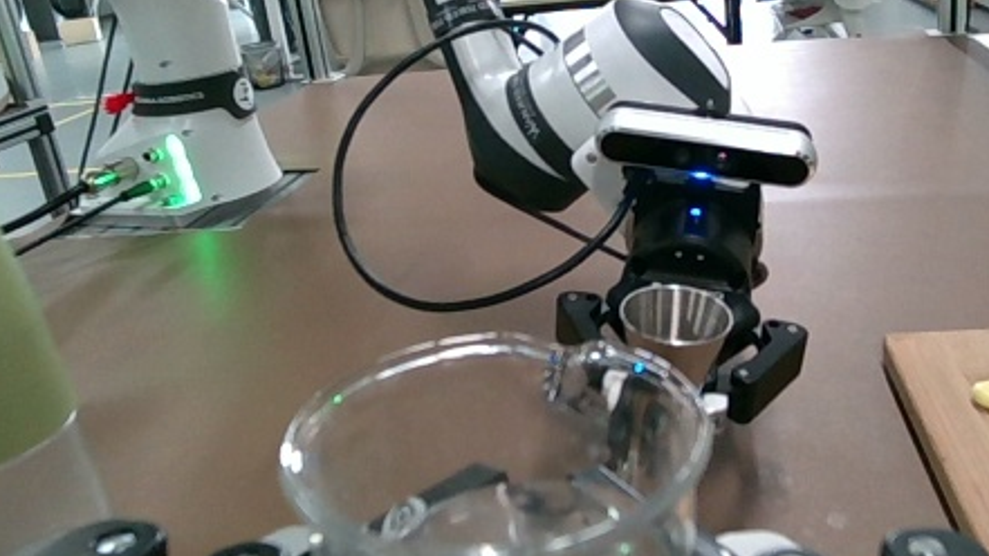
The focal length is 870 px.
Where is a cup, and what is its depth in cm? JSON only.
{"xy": [492, 489], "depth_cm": 14.2}
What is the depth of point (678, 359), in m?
0.419
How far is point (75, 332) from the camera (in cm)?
70.2
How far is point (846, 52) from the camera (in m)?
1.432
